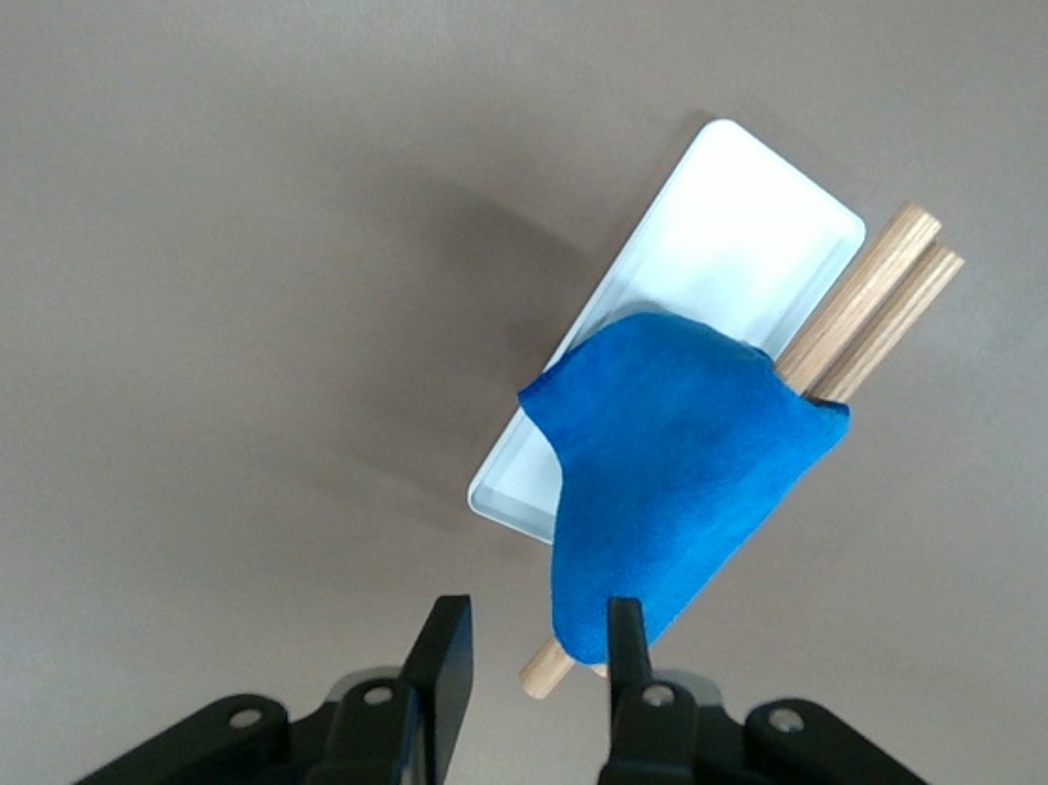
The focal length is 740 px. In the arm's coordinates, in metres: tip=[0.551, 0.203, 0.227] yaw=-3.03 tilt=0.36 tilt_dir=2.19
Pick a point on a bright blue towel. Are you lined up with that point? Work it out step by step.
Bright blue towel: at (681, 468)
Going straight down, the gripper lands at: (480, 344)
Offset right in the picture ≈ 0.068 m
Offset up in the picture ≈ -0.013 m
Picture right, in the arm's axes = (cos(yaw), sin(yaw)) = (cos(-3.03), sin(-3.03)) = (-0.994, -0.111)
Picture up, in the arm's axes = (-sin(yaw), cos(yaw)) = (0.111, -0.994)
Move = offset right * picture right + offset up * picture up = 0.068 * (-0.994, -0.111) + (-0.013) * (0.111, -0.994) = (-0.069, 0.005) m
New position = tip + move = (0.551, 0.203) + (-0.069, 0.005) = (0.482, 0.208) m
Distance to move = sqrt((-0.069)^2 + 0.005^2) = 0.069 m
Lined up (within 0.02 m)? 0.069 >= 0.02, so no
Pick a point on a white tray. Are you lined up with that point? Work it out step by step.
White tray: at (748, 235)
Going straight down, the gripper lands at: (480, 344)
Offset right in the picture ≈ 0.138 m
Offset up in the picture ≈ 0.048 m
Picture right, in the arm's axes = (cos(yaw), sin(yaw)) = (cos(-3.03), sin(-3.03)) = (-0.994, -0.111)
Picture up, in the arm's axes = (-sin(yaw), cos(yaw)) = (0.111, -0.994)
Move = offset right * picture right + offset up * picture up = 0.138 * (-0.994, -0.111) + 0.048 * (0.111, -0.994) = (-0.132, -0.063) m
New position = tip + move = (0.551, 0.203) + (-0.132, -0.063) = (0.419, 0.140) m
Distance to move = sqrt((-0.132)^2 + (-0.063)^2) = 0.146 m
Lined up (within 0.02 m)? 0.146 >= 0.02, so no
